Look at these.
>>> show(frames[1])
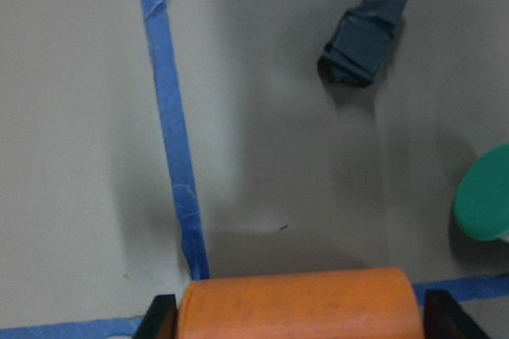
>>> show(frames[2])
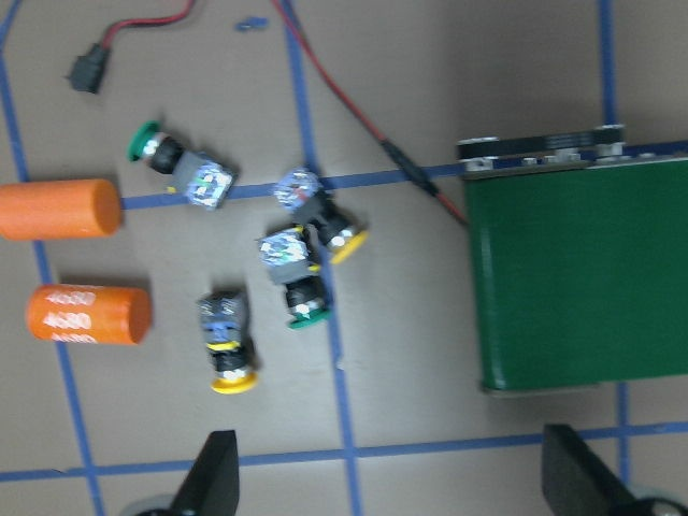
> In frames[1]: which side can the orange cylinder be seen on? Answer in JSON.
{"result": "right"}
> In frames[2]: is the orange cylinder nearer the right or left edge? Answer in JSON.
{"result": "left"}
